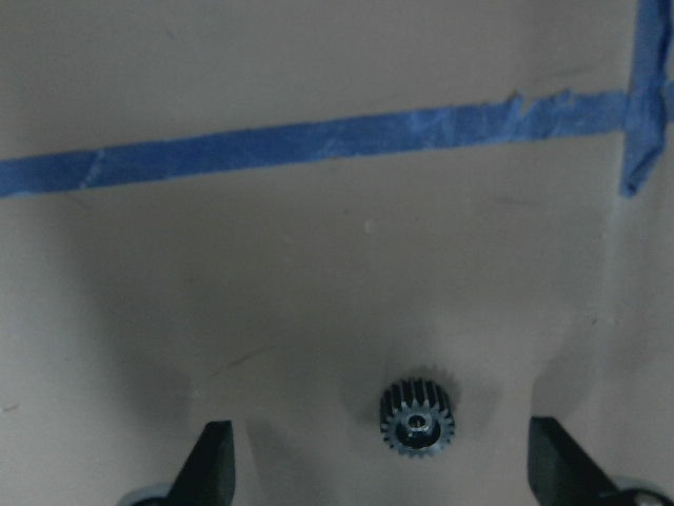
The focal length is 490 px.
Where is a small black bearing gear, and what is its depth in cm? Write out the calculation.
Position in the image: (415, 410)
Edges: (417, 378), (417, 455)
Size in the image = 455 - 378 = 77 px
Actual size ≈ 2.3 cm
Depth = focal length × actual size / size in the image = 490 × 2.3 / 77 = 14.6 cm
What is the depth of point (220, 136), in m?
0.123
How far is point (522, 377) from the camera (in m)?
0.147
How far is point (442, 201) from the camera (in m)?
0.127
